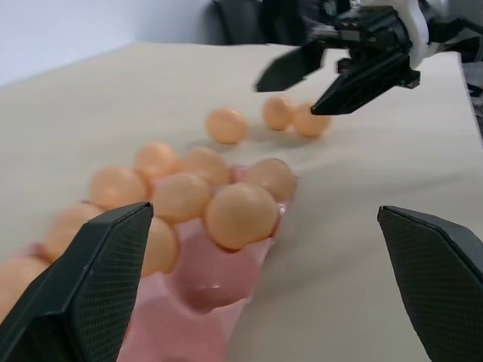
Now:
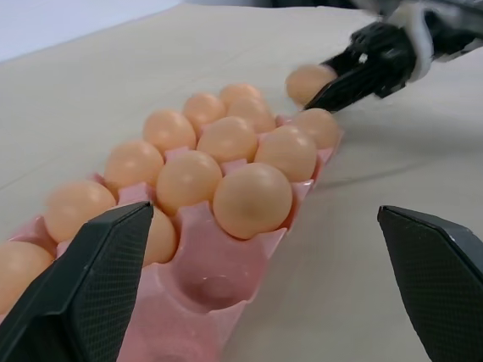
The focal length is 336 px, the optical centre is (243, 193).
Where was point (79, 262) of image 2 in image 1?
on the gripper
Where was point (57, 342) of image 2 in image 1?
on the gripper
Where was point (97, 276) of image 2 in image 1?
on the gripper
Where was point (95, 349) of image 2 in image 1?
on the gripper
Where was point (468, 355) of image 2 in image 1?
on the gripper
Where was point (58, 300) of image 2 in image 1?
on the gripper
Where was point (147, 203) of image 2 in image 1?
on the gripper
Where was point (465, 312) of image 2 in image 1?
on the gripper
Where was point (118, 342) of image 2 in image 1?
on the gripper
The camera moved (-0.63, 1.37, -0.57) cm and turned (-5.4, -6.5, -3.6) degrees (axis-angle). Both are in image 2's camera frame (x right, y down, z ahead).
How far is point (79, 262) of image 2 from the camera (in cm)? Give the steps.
Same point in image 1: it moves with the camera, so can't triangulate
Depth ≈ 6.5 cm
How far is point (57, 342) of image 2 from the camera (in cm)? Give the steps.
Same point in image 1: it moves with the camera, so can't triangulate
Depth ≈ 5.7 cm
